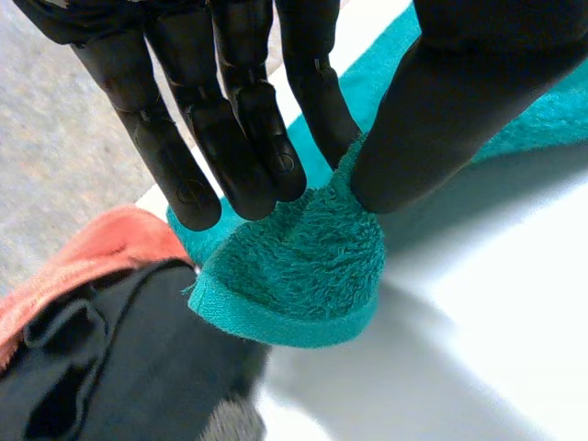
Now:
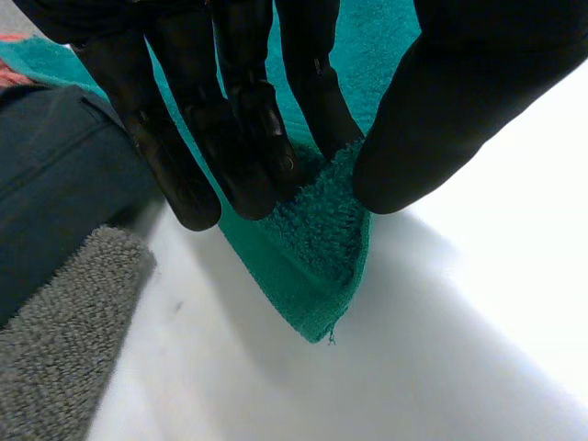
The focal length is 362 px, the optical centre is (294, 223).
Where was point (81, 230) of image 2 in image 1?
[205, 410]
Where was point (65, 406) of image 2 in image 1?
out of view
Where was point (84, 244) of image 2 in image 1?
[208, 425]
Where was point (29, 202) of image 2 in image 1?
[164, 390]
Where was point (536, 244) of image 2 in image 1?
out of view
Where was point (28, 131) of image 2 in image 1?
[157, 319]
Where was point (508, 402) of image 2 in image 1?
out of view
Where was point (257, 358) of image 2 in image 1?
out of view
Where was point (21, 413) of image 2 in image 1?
out of view
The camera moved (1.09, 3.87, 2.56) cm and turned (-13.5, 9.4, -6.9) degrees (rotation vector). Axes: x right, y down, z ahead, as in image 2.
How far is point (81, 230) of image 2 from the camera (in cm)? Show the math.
Match in image 1: (205, 410)
Lens distortion: small
With the camera's turn undone = (205, 410) rotated by (13.5, -9.4, 6.9) degrees = (133, 305)
Shift in y = 305 − 230 = 75 px
Pixels from centre = 305 − 223 = 82 px
Depth = (focal length × move down − pixels from centre × move ahead) ÷ shift = (362 × 3.87 − 82 × 2.56) ÷ 75 = (1400.94 − 209.92) ÷ 75 = 1191.02 ÷ 75 = 15.9 cm
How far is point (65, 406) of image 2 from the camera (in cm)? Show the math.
Match in image 1: out of view, so can't triangulate
Depth ≈ 13.7 cm
